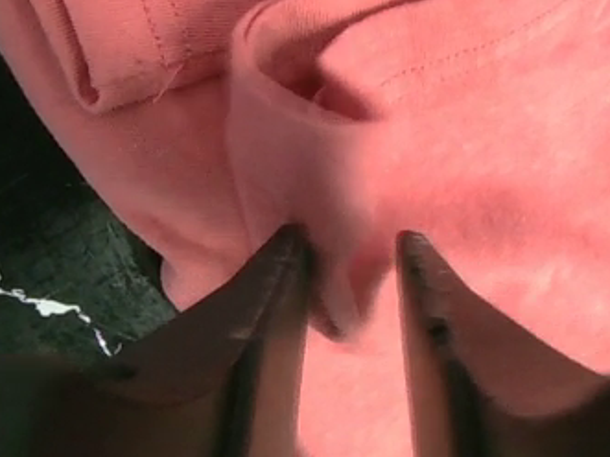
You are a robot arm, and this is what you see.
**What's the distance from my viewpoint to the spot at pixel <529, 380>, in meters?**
0.073

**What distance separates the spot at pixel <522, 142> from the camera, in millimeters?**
181

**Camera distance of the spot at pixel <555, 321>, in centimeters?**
20.1

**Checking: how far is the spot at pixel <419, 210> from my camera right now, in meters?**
0.168

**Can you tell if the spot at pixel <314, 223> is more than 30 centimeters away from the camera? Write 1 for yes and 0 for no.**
0

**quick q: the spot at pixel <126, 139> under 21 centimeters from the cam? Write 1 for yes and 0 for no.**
1

